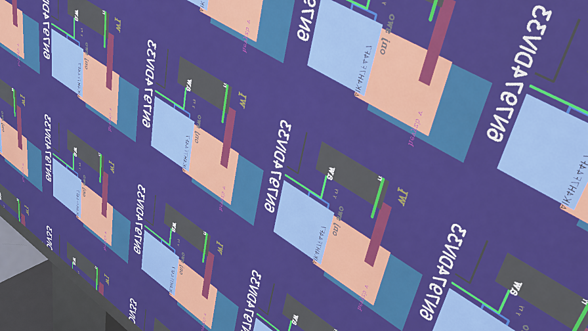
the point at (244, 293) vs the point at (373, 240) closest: The point at (373, 240)
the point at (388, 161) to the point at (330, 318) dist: 8.1 cm
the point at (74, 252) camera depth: 42.9 cm
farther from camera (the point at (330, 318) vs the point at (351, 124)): The point at (330, 318)
